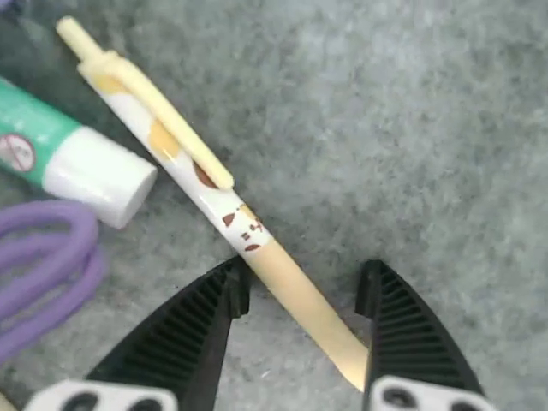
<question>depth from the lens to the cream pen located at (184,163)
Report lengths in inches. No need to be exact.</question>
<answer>Roughly 4 in.</answer>
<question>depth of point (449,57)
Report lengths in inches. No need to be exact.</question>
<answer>Roughly 4 in.</answer>
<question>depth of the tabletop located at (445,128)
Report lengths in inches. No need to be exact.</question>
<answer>Roughly 4 in.</answer>
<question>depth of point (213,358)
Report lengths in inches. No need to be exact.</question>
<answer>Roughly 4 in.</answer>
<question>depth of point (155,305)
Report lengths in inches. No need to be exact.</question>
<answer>Roughly 5 in.</answer>
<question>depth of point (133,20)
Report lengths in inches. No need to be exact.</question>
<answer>Roughly 4 in.</answer>
